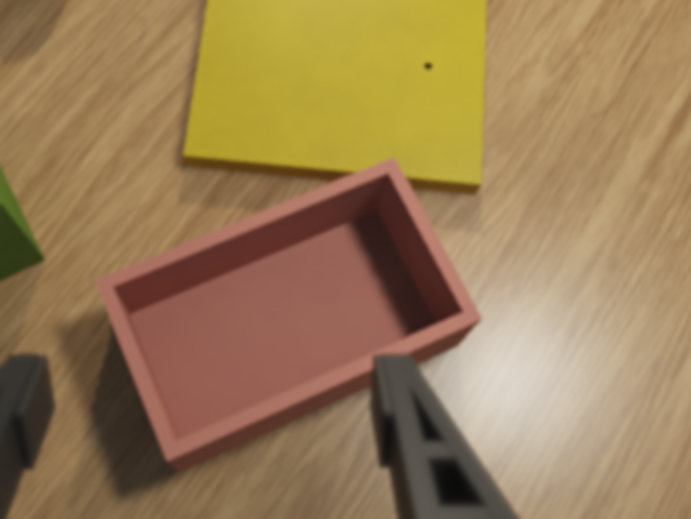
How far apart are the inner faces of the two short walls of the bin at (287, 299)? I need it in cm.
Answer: 11.8 cm
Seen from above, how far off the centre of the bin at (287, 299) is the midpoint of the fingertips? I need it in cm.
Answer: 6.7 cm
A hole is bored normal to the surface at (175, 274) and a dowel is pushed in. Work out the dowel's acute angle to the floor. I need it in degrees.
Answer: 0 degrees
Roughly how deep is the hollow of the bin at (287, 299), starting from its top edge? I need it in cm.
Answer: 3.8 cm
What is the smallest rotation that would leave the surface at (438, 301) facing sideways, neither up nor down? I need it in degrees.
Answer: 1 degree
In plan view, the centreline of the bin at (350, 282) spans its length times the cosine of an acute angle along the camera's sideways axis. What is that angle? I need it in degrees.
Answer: 26 degrees
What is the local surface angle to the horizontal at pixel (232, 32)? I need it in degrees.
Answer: 0 degrees
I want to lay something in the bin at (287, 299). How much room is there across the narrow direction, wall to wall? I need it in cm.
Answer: 6.4 cm
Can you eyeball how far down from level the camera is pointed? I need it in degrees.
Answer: 70 degrees
